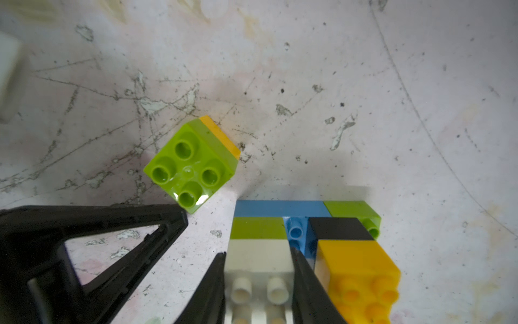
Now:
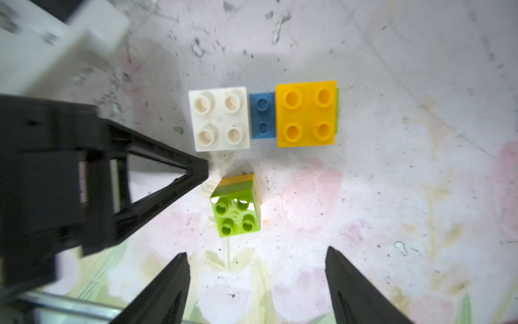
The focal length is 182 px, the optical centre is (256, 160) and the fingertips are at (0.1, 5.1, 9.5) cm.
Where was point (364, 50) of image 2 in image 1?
[432, 158]
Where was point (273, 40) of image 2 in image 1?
[332, 146]
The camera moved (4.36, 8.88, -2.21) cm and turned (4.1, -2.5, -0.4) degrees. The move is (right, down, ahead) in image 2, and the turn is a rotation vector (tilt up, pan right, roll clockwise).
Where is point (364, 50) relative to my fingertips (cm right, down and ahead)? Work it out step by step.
Match in image 1: (432, 158)
Lens distortion: small
Corrected for the turn = (432, 158) rotated by (-4.1, 2.5, 0.4) degrees = (448, 173)
Shift in y = 173 - 50 = 123 px
Pixels from centre = 173 - 160 = 13 px
Depth = (focal length * move down - pixels from centre * move ahead) / shift = (182 * 8.88 - 13 * (-2.21)) / 123 = (1616.16 - (-28.73)) / 123 = 1644.89 / 123 = 13.4 cm
Right of the camera: about 8.0 cm
Down from the camera: about -7.5 cm
Offset = (right, down, depth) - fingertips = (8.0, -7.5, 13.4) - (0.1, 5.1, 9.5) = (7.9, -12.6, 3.9) cm
Would the fingertips close on that exact spot? no
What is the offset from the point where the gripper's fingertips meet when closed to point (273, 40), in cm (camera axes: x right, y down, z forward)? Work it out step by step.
Match in image 1: (332, 146)
Lens distortion: small
Corrected for the turn = (332, 146) rotated by (-4.1, 2.5, 0.4) degrees = (341, 159)
Shift in y = 159 - 40 = 119 px
Pixels from centre = 159 - 160 = -1 px
Depth = (focal length * move down - pixels from centre * move ahead) / shift = (182 * 8.88 - (-1) * (-2.21)) / 119 = (1616.16 - 2.21) / 119 = 1613.95 / 119 = 13.6 cm
Right of the camera: about 1.3 cm
Down from the camera: about -8.3 cm
Offset = (right, down, depth) - fingertips = (1.3, -8.3, 13.6) - (0.1, 5.1, 9.5) = (1.2, -13.4, 4.1) cm
Would the fingertips close on that exact spot? no
